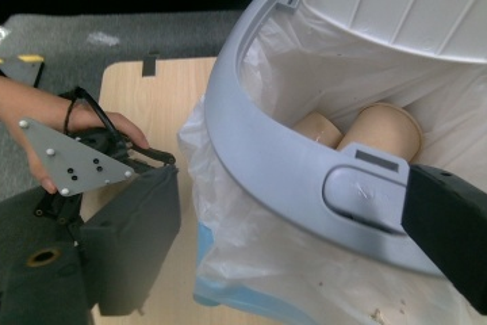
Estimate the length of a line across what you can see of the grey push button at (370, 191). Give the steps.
Physical span ≈ 2.1 cm
Endpoints: (360, 221), (376, 175)
Apparent span = sqrt((376 - 360)^2 + (221 - 175)^2) = 49 px
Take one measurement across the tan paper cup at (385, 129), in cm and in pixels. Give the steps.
Physical span ≈ 6.5 cm
Endpoints: (351, 124), (421, 135)
Apparent span = sqrt((421 - 351)^2 + (135 - 124)^2) = 71 px
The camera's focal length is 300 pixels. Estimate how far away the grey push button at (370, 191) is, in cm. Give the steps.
Distance from the camera = focal length * physical span / apparent span = 300 * 2.1 / 49 = 12.9 cm
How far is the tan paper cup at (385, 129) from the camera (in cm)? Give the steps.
Distance from the camera = focal length * physical span / apparent span = 300 * 6.5 / 71 = 27.5 cm
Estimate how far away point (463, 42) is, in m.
0.197
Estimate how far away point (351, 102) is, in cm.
30.0
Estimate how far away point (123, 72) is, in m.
0.478
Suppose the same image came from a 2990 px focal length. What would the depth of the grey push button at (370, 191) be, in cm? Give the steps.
Distance from the camera = focal length * physical span / apparent span = 2990 * 2.1 / 49 = 128.1 cm
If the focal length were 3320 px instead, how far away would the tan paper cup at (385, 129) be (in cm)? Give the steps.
Distance from the camera = focal length * physical span / apparent span = 3320 * 6.5 / 71 = 303.9 cm
